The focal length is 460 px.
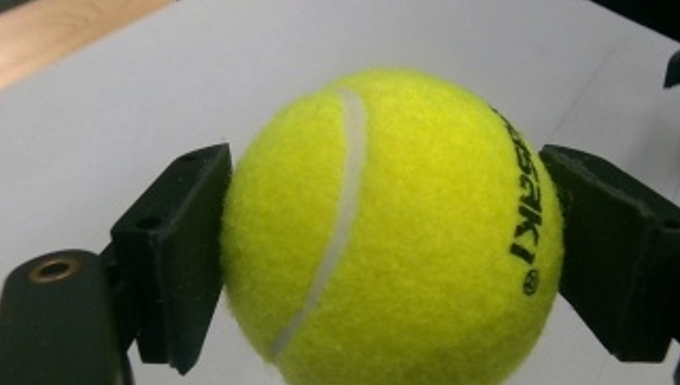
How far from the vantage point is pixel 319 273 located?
60mm

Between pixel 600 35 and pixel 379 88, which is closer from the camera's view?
pixel 379 88

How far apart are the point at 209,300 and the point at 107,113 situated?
0.261 metres

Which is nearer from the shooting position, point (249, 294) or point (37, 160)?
point (249, 294)

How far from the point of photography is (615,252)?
7.8 centimetres

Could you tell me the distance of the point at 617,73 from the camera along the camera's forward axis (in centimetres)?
39.5

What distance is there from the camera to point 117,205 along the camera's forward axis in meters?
0.265

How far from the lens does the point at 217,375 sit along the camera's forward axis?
21.7 centimetres

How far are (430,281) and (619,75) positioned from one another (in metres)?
0.424

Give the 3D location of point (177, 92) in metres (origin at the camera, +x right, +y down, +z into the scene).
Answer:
(-0.110, -0.068, 0.321)

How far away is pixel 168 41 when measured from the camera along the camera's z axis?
1.151 feet

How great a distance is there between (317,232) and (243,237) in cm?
1.7

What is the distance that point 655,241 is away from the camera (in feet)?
0.228

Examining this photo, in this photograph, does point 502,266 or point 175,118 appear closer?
point 502,266

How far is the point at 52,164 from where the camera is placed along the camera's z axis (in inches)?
10.86

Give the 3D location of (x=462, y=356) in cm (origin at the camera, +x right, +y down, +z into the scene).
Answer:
(1.6, 2.2, 6.0)

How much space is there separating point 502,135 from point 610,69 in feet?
1.333

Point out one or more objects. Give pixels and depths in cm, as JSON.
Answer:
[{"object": "yellow tennis ball", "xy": [389, 245], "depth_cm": 5.7}]
